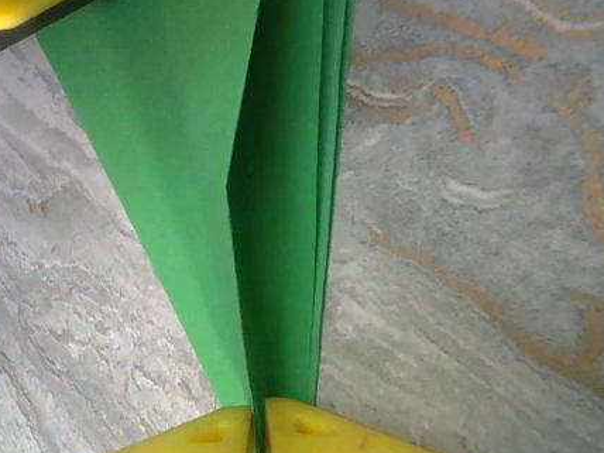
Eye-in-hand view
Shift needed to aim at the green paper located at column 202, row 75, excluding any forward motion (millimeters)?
Jog 11 millimetres to the left and 53 millimetres up.
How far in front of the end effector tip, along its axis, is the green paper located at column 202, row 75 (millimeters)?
Close to 32 millimetres.
